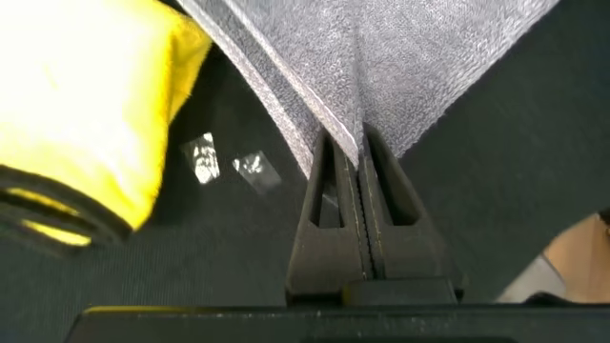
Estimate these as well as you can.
What depth does the camera see the surface at (343, 289) at (centimeters)? A rough figure will do.

7

Give me the range from the camera to the surface at (522, 49). Use centimeters. A rough figure will do.

22

I need to know which of the surface at (18, 39) and the surface at (360, 223) is farther from the camera.

surface at (18, 39)

Hey, which is nearer the camera, the surface at (453, 302) or the surface at (520, 187)?

surface at (453, 302)

From this vantage point, how far off is the surface at (542, 70) (centimeters)? A rough figure will do.

22

